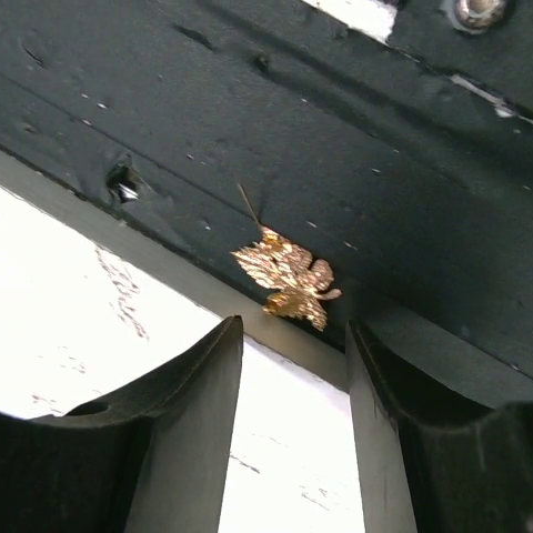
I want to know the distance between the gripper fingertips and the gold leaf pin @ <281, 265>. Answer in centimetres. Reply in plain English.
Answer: The Euclidean distance from the gripper fingertips to the gold leaf pin @ <281, 265> is 2.3cm.
